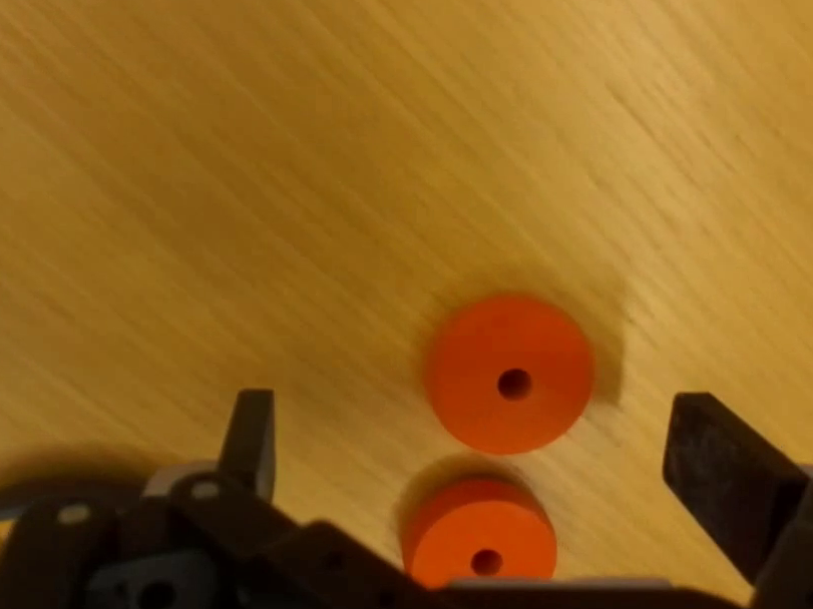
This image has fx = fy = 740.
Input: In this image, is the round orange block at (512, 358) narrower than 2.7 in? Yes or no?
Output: Yes.
